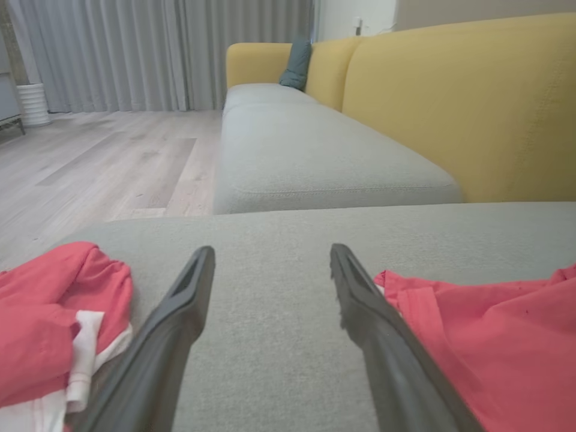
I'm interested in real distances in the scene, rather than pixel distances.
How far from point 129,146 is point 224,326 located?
7.270 ft

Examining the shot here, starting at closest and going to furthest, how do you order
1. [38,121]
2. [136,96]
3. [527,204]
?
[527,204]
[38,121]
[136,96]

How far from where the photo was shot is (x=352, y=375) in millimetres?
206

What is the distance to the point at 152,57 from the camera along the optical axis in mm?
3209

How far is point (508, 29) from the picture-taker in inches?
25.74

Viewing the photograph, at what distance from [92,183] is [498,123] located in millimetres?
1670

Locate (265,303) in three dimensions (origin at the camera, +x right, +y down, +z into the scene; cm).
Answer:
(-2.1, 8.0, 26.2)

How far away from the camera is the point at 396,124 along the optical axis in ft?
3.451

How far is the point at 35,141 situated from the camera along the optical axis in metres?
2.136

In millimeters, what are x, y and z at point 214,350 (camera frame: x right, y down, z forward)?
(-57, 104, 219)

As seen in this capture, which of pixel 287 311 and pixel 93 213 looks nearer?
pixel 287 311

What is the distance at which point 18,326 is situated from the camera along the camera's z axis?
0.164 meters

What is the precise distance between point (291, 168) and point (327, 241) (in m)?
0.334

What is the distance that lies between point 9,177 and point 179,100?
2258mm

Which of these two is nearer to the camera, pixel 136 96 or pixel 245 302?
pixel 245 302

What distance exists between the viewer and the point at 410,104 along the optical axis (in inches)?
38.15

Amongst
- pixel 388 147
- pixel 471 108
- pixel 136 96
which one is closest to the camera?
pixel 471 108

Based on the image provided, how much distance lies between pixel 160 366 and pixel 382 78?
1.300 meters

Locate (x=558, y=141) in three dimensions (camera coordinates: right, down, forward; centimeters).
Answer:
(53.0, -14.6, 58.8)

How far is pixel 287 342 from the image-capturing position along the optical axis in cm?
22.8

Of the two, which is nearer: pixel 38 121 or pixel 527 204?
pixel 527 204

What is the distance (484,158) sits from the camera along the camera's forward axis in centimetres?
68.3

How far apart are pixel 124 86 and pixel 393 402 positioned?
4061 millimetres
